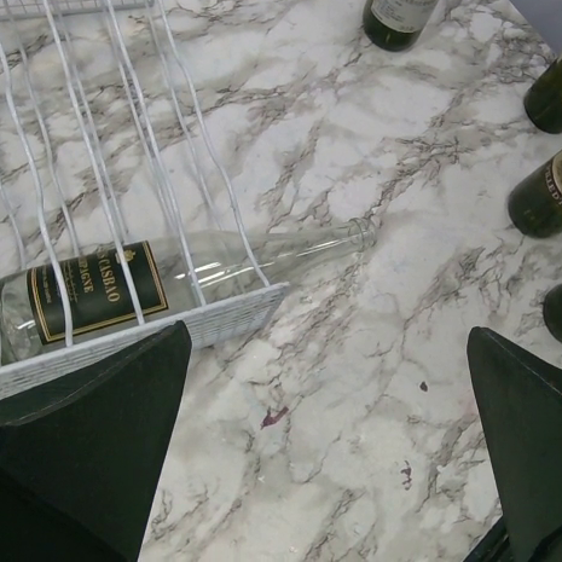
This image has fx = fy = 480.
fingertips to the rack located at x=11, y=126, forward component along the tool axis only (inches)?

Around 11.7 in

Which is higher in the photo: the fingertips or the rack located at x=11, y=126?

The rack located at x=11, y=126

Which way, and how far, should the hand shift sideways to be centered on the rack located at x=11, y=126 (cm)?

30.0 cm to the left

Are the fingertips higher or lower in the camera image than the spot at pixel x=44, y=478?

Higher

